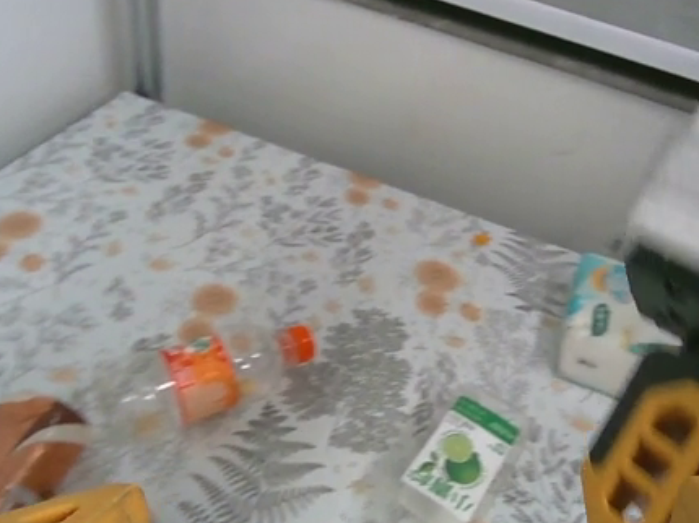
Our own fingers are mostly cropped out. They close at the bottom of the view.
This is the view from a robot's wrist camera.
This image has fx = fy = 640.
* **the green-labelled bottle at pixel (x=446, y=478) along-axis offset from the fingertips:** 11 inches
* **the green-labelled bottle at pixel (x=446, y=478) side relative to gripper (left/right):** right
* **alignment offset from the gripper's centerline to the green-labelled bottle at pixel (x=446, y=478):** right 1 inch; down 10 inches
